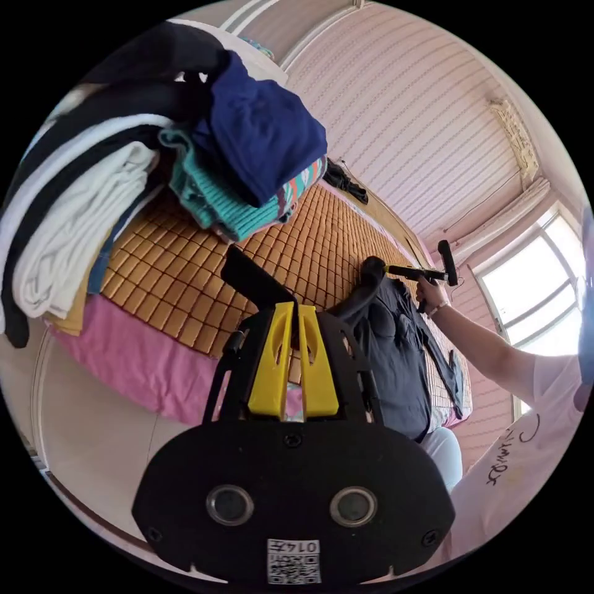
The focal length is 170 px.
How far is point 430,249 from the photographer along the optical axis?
190.7 cm

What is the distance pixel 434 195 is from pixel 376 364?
216.8cm

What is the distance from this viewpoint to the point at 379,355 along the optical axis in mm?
371

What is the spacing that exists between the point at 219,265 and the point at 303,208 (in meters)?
0.36

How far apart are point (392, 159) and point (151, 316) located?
2.09 m

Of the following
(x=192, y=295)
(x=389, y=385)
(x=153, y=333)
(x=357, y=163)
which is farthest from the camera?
(x=357, y=163)

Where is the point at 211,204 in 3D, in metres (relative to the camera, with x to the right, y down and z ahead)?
(-0.117, -0.130, 0.191)

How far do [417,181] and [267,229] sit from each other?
6.487 feet

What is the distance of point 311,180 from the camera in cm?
30.3

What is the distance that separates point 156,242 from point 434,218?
98.31 inches

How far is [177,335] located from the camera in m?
0.20

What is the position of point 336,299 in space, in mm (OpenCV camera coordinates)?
(83, -9, 383)

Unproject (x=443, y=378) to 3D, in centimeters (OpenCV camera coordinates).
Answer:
(62.6, 32.6, 55.9)

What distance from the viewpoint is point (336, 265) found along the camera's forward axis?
0.45m

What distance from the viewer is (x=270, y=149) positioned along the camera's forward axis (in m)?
0.19

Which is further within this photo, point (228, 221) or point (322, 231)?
point (322, 231)

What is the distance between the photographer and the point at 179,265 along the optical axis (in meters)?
0.23

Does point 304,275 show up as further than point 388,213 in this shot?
No

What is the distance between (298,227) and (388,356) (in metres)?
0.41

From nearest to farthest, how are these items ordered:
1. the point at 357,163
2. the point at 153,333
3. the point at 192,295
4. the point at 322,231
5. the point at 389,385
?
1. the point at 153,333
2. the point at 192,295
3. the point at 389,385
4. the point at 322,231
5. the point at 357,163

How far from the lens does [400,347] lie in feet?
1.41

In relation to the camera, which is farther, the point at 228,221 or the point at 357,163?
the point at 357,163

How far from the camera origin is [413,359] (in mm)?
441
